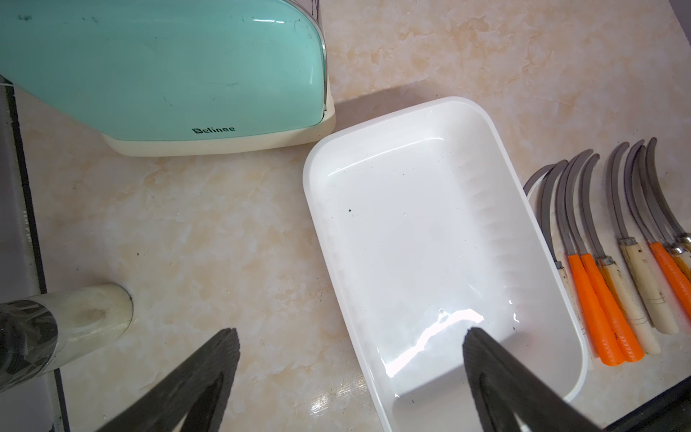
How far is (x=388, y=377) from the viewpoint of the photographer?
1.004ft

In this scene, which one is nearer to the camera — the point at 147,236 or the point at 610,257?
the point at 147,236

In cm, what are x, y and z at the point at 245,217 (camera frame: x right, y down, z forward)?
(-13.2, 1.3, 31.3)

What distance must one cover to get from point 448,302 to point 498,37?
1.371 ft

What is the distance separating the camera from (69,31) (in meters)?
0.15

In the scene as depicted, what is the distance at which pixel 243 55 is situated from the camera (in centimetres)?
18.3

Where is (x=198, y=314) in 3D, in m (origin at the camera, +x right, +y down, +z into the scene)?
(-0.179, 0.121, 0.289)

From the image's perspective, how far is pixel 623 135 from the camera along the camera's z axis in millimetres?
417

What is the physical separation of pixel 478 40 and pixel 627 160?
318 millimetres

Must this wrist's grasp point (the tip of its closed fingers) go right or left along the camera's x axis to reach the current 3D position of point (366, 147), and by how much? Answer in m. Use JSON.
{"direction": "right", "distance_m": 0.025}

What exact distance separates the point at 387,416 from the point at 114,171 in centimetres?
40.8

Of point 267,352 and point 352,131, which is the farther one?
point 267,352

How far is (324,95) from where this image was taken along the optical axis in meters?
0.27

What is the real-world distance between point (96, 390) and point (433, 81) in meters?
0.57

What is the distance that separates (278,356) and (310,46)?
0.31 metres

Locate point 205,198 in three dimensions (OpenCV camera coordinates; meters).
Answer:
(-0.182, -0.009, 0.309)

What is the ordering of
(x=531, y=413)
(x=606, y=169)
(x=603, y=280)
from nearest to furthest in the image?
(x=531, y=413) < (x=603, y=280) < (x=606, y=169)

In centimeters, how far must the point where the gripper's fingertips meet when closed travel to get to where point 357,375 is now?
25.5

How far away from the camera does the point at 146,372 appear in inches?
10.78

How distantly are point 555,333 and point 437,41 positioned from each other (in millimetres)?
424

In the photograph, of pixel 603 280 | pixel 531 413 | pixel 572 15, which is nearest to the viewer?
pixel 531 413

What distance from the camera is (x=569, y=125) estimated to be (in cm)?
40.5

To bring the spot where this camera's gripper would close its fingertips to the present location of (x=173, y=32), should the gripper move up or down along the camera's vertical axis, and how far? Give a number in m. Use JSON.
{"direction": "up", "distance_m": 0.156}

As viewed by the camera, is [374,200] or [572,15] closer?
[374,200]

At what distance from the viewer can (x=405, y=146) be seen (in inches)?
13.81

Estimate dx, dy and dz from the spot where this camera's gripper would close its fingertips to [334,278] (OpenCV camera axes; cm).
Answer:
(-1.4, 1.9, 15.1)

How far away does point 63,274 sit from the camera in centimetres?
27.8
